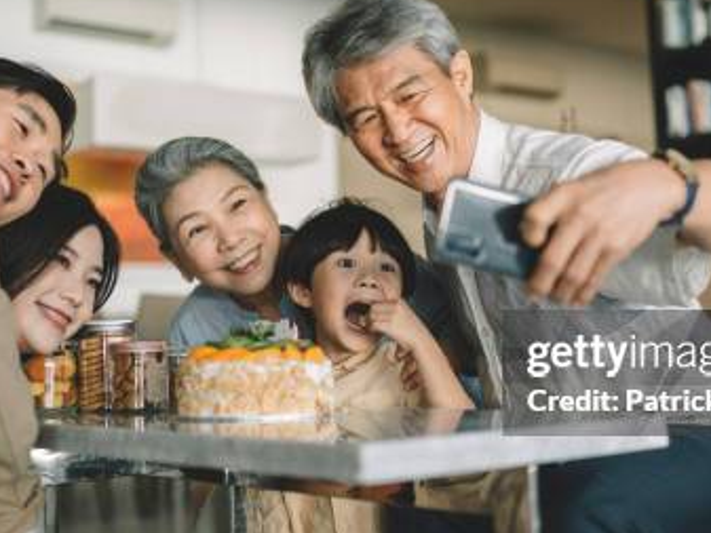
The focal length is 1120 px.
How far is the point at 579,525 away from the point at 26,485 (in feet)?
2.01

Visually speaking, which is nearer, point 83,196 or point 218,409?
point 218,409

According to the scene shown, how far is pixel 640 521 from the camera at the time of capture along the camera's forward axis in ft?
4.23

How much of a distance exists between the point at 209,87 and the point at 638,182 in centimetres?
476

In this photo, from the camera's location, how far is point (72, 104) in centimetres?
158

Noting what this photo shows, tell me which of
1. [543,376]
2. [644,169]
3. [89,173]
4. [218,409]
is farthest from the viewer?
[89,173]

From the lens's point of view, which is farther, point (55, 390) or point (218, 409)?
point (55, 390)

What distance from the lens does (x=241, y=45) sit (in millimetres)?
6567

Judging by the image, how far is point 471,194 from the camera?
0.97m

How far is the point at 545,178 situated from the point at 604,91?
4.56 m

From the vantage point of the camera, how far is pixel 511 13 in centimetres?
634

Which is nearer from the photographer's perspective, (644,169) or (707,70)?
(644,169)

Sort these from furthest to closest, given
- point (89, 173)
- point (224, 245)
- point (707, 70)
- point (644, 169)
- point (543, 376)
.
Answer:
point (89, 173), point (707, 70), point (224, 245), point (543, 376), point (644, 169)

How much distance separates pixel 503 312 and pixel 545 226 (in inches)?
25.0

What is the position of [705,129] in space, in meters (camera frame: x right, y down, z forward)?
(1.44, -0.56, 4.54)

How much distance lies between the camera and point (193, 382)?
135 cm

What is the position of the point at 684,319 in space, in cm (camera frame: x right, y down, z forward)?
(45, 7, 152)

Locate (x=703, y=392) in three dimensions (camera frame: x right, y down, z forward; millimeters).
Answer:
(468, 170, 1500)

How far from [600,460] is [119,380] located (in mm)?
680

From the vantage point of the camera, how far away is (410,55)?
161cm

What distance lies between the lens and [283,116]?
6064 millimetres

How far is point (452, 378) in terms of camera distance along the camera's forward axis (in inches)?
59.8

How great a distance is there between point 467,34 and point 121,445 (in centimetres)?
553
